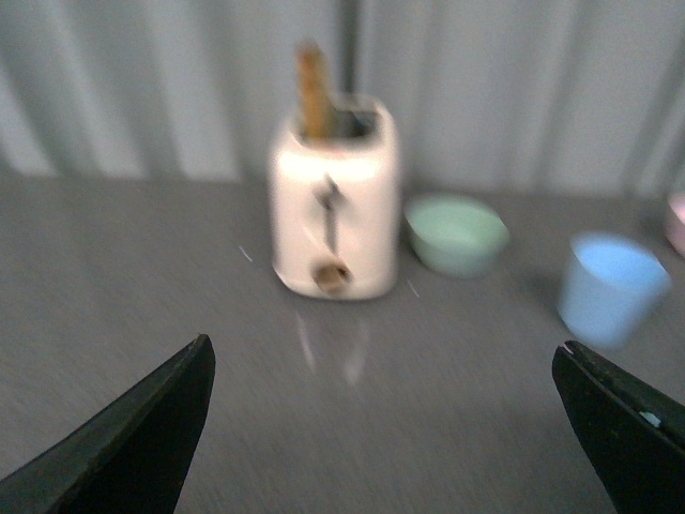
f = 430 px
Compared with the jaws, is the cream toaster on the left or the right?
left

